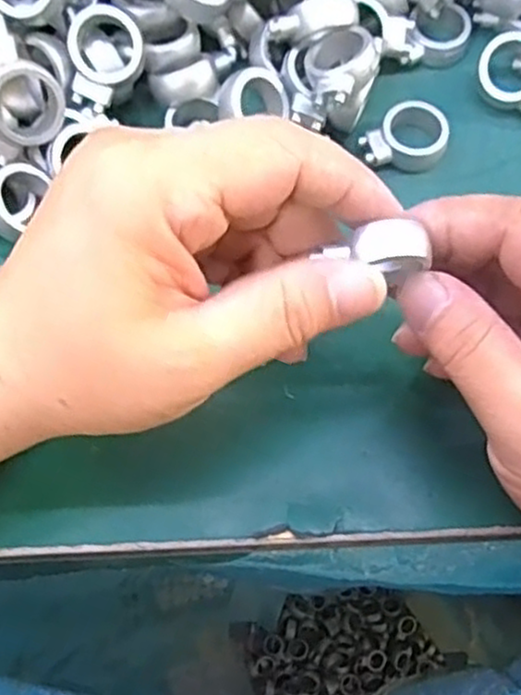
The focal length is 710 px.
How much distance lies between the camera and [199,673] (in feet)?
2.17

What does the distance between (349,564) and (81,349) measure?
7.07 inches

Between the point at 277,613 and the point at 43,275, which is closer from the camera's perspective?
the point at 43,275

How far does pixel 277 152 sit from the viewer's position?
0.17m

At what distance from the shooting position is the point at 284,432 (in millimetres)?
245

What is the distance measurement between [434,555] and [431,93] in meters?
0.20

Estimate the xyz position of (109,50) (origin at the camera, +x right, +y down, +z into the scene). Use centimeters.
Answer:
(-5.5, -10.7, 28.2)

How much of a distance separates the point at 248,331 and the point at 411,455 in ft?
0.30

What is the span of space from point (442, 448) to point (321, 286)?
0.09m

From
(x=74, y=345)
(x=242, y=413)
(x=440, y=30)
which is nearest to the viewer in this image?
(x=74, y=345)

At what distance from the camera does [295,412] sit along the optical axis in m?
0.25

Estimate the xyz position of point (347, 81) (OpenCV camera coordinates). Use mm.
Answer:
(31, -93, 264)

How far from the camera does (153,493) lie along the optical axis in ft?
0.80

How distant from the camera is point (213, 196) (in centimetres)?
17.1

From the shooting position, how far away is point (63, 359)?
6.90 inches

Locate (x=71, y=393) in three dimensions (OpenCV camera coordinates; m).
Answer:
(-0.046, 0.012, 0.179)

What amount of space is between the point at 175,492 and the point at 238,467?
2.3 cm

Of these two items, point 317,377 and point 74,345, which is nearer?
point 74,345

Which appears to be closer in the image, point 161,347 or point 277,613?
point 161,347

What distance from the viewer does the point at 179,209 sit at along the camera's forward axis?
0.17 metres

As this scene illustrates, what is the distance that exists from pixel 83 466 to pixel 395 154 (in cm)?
16.3

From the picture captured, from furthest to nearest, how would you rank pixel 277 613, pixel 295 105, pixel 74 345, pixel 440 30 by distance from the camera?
pixel 277 613 → pixel 440 30 → pixel 295 105 → pixel 74 345

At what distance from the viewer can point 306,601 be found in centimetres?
82.9
